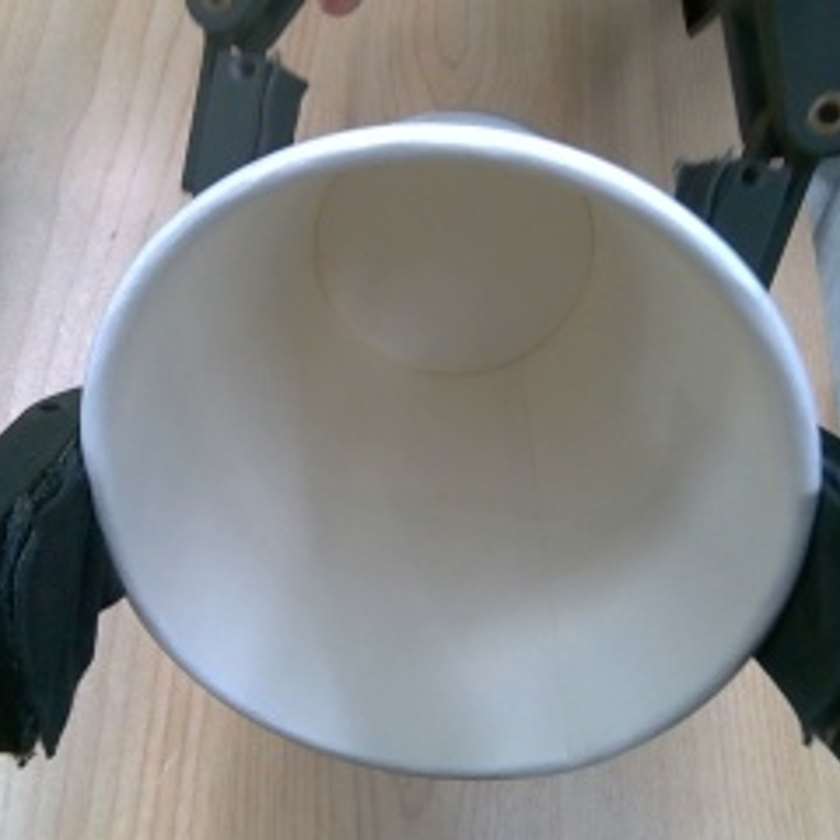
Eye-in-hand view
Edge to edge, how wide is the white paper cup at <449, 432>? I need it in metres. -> 0.071 m
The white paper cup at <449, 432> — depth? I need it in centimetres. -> 13.3 cm
